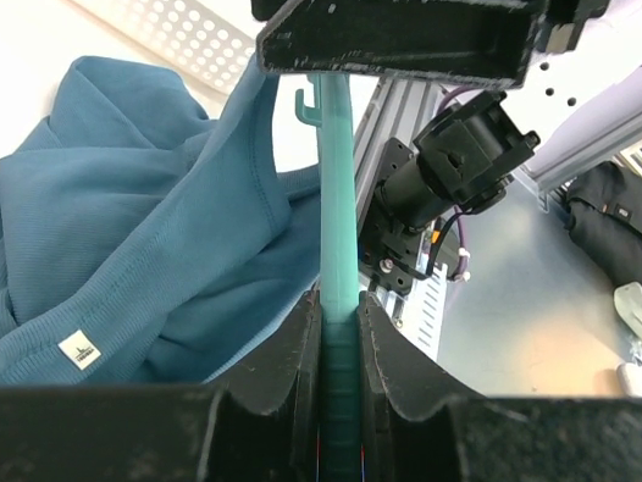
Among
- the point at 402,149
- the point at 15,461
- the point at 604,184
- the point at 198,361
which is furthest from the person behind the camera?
the point at 604,184

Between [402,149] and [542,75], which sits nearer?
[542,75]

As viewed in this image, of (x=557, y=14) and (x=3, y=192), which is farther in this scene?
(x=3, y=192)

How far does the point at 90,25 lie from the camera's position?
377mm

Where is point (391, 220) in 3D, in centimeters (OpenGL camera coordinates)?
(6.9, 2.0, -46.9)

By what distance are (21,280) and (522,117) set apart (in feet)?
1.168

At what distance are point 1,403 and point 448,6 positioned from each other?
142mm

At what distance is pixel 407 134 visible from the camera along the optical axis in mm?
590

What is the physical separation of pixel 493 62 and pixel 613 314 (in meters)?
0.714

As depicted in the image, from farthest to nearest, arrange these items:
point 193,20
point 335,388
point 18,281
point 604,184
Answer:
point 604,184
point 193,20
point 18,281
point 335,388

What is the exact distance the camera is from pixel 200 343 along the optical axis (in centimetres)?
26.0

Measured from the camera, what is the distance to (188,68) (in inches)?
15.80

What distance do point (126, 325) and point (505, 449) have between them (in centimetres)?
23.0

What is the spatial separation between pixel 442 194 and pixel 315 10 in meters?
0.316

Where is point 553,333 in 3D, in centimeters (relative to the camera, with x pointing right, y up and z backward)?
(28.8, -11.5, -57.7)

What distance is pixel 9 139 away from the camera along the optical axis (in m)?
0.298

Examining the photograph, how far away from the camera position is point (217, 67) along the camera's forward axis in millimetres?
390

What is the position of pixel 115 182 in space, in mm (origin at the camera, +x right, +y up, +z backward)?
(-119, 34, -279)

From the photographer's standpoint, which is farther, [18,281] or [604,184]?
[604,184]

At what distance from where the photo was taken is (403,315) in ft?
1.420

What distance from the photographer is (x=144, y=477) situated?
0.031 meters

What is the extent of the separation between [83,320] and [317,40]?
0.545 ft

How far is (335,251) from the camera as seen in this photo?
135 mm
